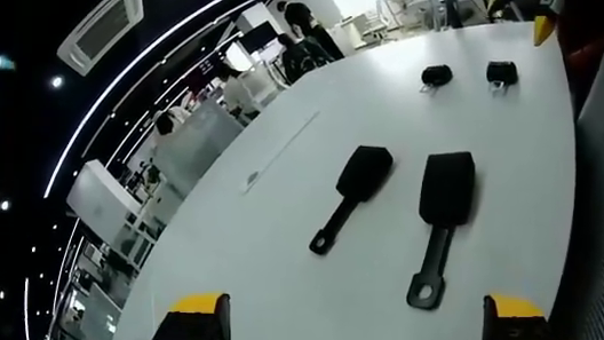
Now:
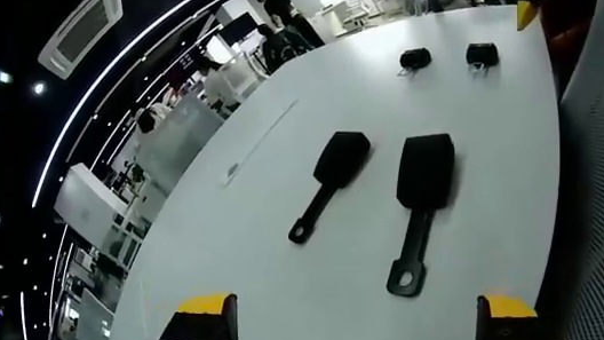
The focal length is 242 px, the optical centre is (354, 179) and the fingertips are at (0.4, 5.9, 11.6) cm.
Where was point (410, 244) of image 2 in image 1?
[430, 258]
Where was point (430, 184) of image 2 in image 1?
[452, 201]
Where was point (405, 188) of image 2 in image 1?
[427, 204]
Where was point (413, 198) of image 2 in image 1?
[435, 214]
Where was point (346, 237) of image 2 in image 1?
[367, 250]
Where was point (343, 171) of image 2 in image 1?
[366, 185]
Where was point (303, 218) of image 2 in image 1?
[325, 229]
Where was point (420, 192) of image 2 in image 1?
[442, 209]
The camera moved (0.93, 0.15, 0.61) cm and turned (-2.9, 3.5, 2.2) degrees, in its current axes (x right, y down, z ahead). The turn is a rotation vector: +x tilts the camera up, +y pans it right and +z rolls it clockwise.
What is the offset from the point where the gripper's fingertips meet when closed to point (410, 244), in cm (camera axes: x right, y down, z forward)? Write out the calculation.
Match in image 1: (430, 258)
Lens distortion: small
With the camera's turn undone = (430, 258) rotated by (2.9, -3.5, -2.2) degrees = (416, 241)
Shift in x = 416 − 410 = 6 px, too small to triangulate
Depth ≈ 20.3 cm
Right of the camera ≈ 4.9 cm
Down from the camera ≈ 5.6 cm
From the fingertips = (right, down, depth) − fingertips = (4.9, 5.6, 20.3) − (0.4, 5.9, 11.6) = (4.5, -0.3, 8.7) cm
Between the fingers? no
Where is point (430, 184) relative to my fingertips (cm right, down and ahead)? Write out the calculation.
Match in image 1: (452, 201)
Lens distortion: small
With the camera's turn undone = (452, 201) rotated by (2.9, -3.5, -2.2) degrees = (435, 185)
Shift in x = 435 − 430 = 5 px, too small to triangulate
Depth ≈ 20.7 cm
Right of the camera ≈ 6.8 cm
Down from the camera ≈ 0.4 cm
From the fingertips = (right, down, depth) − fingertips = (6.8, 0.4, 20.7) − (0.4, 5.9, 11.6) = (6.4, -5.5, 9.1) cm
Between the fingers? no
